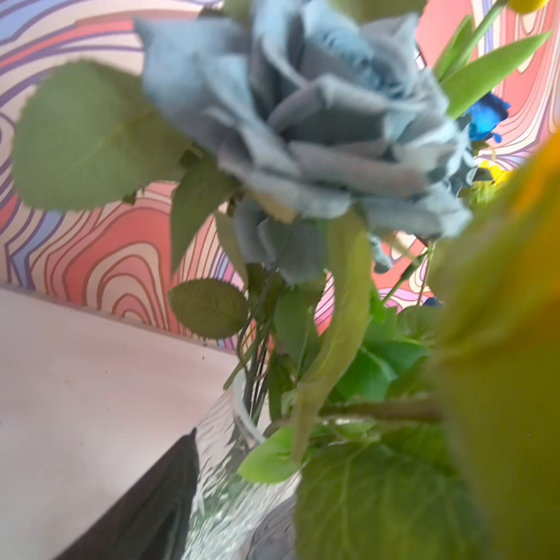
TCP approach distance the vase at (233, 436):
5.5 cm
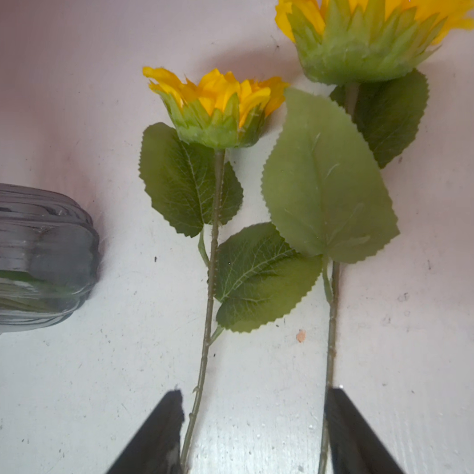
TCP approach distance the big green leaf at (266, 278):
8.5 cm
